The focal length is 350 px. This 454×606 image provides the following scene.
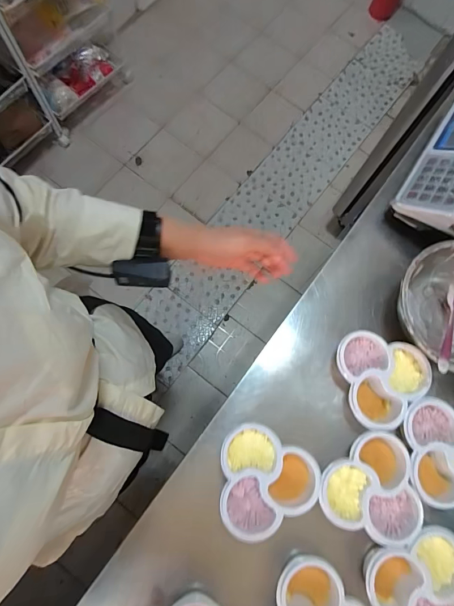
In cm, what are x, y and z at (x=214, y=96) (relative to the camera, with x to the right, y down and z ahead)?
(-5.9, -95.6, 161.2)

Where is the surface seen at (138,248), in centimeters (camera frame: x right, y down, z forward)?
(-10.8, -6.6, 42.4)

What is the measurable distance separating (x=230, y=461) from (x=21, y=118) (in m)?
1.419

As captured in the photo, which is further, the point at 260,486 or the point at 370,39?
the point at 370,39

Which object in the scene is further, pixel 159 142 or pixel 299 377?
pixel 159 142

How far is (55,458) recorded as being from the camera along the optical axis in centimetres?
26.2

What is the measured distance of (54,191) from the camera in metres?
0.386

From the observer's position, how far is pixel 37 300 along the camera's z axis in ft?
0.804

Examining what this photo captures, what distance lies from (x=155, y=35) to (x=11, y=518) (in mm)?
2009

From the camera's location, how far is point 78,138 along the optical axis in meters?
1.483

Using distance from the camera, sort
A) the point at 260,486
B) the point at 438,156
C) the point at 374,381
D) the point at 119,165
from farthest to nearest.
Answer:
the point at 119,165
the point at 438,156
the point at 374,381
the point at 260,486

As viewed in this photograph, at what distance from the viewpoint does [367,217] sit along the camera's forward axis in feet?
2.090

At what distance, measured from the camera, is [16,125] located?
1281 millimetres

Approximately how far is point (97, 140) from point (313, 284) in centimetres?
131.3

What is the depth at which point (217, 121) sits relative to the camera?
1.574 m

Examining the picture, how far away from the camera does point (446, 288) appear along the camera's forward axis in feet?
1.974

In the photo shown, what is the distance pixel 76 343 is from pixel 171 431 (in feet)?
3.423

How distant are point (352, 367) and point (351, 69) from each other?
1709 mm

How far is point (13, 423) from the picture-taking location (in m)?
0.232

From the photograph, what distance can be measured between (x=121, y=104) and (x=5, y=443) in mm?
1662

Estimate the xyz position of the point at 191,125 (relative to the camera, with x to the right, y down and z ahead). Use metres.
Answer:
(-0.162, -0.801, 1.569)

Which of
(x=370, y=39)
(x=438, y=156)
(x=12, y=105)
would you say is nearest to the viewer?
(x=438, y=156)
